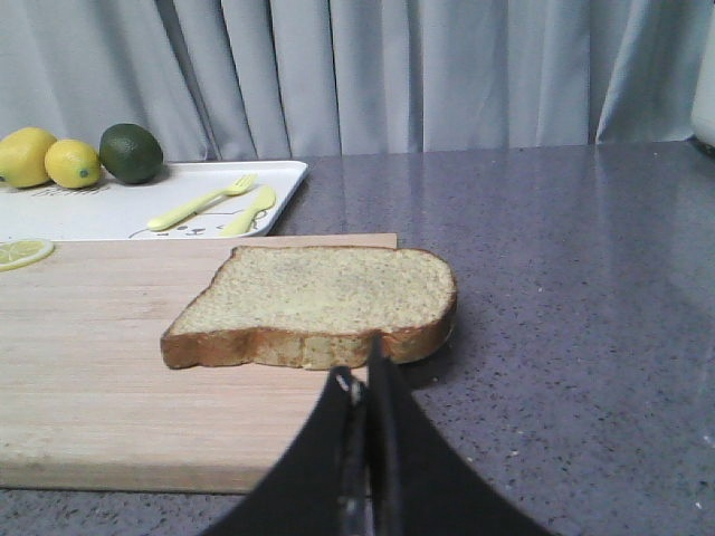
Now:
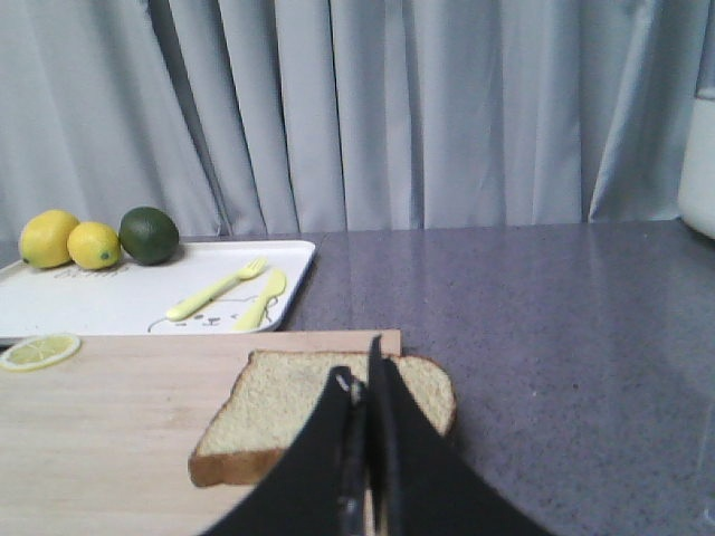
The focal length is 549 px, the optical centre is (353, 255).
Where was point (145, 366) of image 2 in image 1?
[121, 266]
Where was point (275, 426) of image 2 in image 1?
[257, 308]
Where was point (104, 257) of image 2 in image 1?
[83, 174]
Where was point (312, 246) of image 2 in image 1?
[303, 165]
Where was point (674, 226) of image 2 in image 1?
[685, 145]
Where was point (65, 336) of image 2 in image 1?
[36, 241]
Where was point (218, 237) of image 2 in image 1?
[205, 160]
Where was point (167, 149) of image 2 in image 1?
[148, 64]
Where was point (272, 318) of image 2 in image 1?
[259, 227]
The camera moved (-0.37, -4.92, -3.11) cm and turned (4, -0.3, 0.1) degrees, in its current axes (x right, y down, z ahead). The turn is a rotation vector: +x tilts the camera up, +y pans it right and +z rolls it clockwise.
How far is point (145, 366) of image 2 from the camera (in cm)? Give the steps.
In image 1: (121, 266)
Lens distortion: small
Corrected for the turn = (121, 266) rotated by (-4, 0.3, -0.1) degrees = (124, 305)
Parallax in y = 305 - 366 = -61 px
Pixels from centre = 305 - 255 = 50 px
Depth = (focal length × move down - pixels from centre × move ahead) / parallax = (549 × (-4.92) - 50 × (-3.11)) / (-61) = (-2701.08 - (-155.5)) / (-61) = -2545.58 / (-61) = 41.7 cm
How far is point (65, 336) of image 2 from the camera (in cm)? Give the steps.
In image 1: (36, 241)
Lens distortion: small
Corrected for the turn = (36, 241) rotated by (-4, 0.3, -0.1) degrees = (40, 280)
Parallax in y = 280 - 336 = -56 px
Pixels from centre = 280 - 255 = 25 px
Depth = (focal length × move down - pixels from centre × move ahead) / parallax = (549 × (-4.92) - 25 × (-3.11)) / (-56) = (-2701.08 - (-77.75)) / (-56) = -2623.33 / (-56) = 46.8 cm
